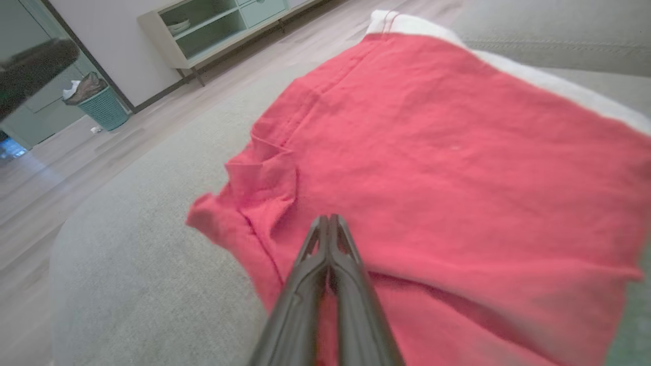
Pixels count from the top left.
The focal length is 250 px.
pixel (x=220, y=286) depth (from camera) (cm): 16.1
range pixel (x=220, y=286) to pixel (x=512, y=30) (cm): 50.2
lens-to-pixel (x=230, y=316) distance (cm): 14.4
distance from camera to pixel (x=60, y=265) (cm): 26.2
